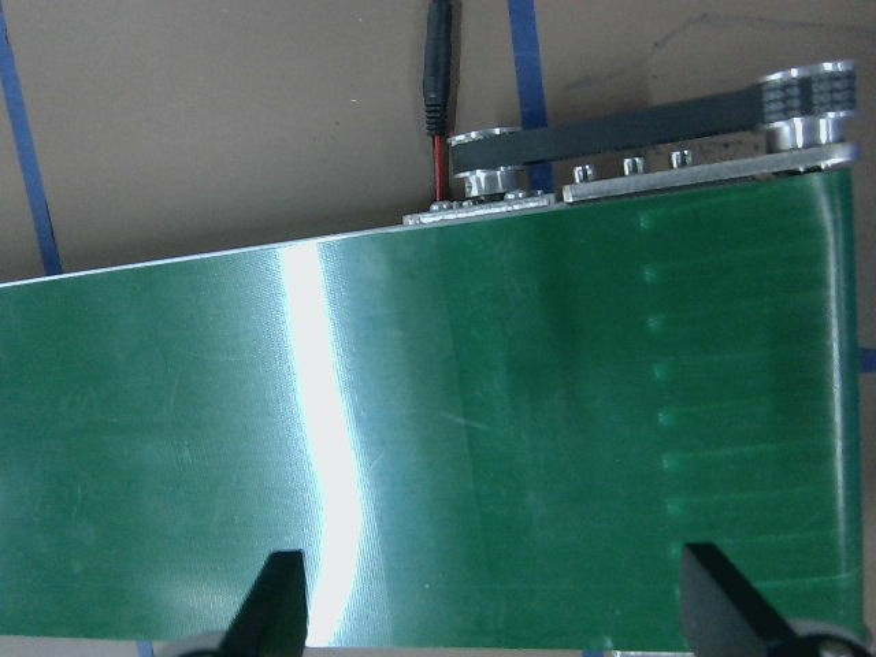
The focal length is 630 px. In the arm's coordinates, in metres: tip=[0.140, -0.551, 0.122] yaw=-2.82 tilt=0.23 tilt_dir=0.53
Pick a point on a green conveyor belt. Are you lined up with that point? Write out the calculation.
Green conveyor belt: at (490, 418)
Spot straight below the gripper: (514, 479)
Offset right in the image ≈ -0.008 m
Offset up in the image ≈ 0.022 m
Image right, in the arm's axes = (cos(yaw), sin(yaw)) = (cos(-2.82), sin(-2.82)) = (-0.949, -0.316)
Image up, in the arm's axes = (-sin(yaw), cos(yaw)) = (0.316, -0.949)
Move = offset right * image right + offset up * image up = -0.008 * (-0.949, -0.316) + 0.022 * (0.316, -0.949) = (0.015, -0.018) m
Goal = tip + move = (0.140, -0.551) + (0.015, -0.018) = (0.155, -0.569) m
Length of the move = sqrt(0.015^2 + (-0.018)^2) = 0.023 m
Lined up (within 0.02 m)? 0.023 >= 0.02, so no
